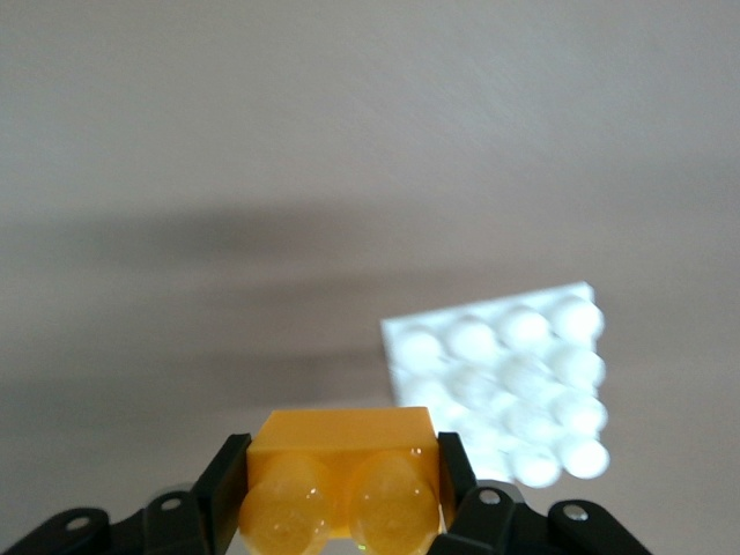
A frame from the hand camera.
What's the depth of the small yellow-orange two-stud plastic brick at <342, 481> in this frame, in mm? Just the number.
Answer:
137
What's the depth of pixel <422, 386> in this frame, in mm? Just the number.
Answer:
268
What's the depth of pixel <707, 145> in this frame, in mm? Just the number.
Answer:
258
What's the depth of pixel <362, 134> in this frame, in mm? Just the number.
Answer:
244
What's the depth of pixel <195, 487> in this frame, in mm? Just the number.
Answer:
121
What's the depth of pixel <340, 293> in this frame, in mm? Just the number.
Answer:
267
